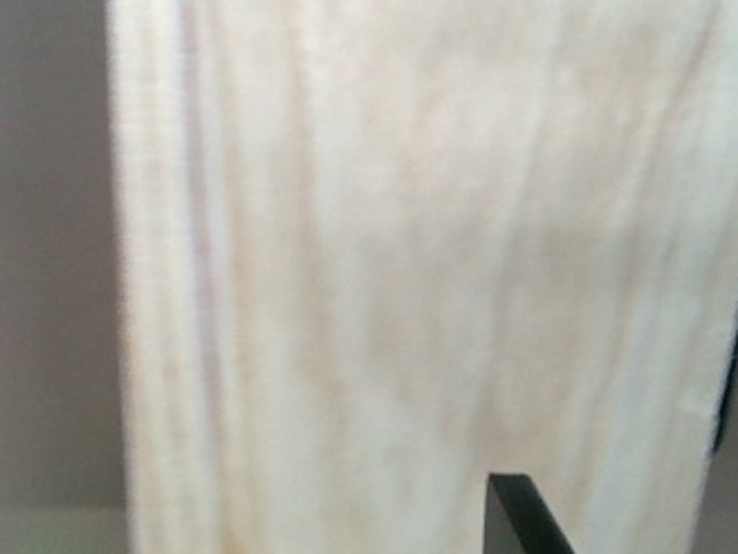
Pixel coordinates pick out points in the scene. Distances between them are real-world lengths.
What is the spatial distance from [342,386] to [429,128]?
0.386ft

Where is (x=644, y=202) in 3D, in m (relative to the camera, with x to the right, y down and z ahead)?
(0.109, -0.030, 0.356)

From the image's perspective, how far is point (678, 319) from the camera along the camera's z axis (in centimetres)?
38.0

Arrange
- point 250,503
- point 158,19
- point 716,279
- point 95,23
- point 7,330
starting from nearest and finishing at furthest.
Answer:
point 158,19 → point 716,279 → point 250,503 → point 95,23 → point 7,330

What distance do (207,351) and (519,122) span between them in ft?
0.516

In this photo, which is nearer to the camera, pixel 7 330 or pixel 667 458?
pixel 667 458

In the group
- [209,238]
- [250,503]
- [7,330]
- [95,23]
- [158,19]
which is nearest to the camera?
[158,19]

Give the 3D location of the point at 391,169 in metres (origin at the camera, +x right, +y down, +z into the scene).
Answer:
(0.008, -0.042, 0.340)

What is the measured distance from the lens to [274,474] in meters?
0.394

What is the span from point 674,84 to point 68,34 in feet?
1.151

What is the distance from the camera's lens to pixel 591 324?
37.6 cm

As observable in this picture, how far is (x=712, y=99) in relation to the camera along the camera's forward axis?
34.1 cm

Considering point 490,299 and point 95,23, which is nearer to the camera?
point 490,299

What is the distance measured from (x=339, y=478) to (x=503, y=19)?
0.210 meters

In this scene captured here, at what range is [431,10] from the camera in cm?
31.6

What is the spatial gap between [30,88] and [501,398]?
34.0 cm

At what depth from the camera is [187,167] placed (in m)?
0.332

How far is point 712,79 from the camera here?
0.338 metres

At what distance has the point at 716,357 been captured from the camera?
391 millimetres

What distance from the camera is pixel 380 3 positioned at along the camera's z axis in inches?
12.35

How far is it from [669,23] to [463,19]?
3.04 inches

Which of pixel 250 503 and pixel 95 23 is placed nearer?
pixel 250 503

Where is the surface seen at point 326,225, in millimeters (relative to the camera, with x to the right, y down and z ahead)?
(-18, -21, 347)
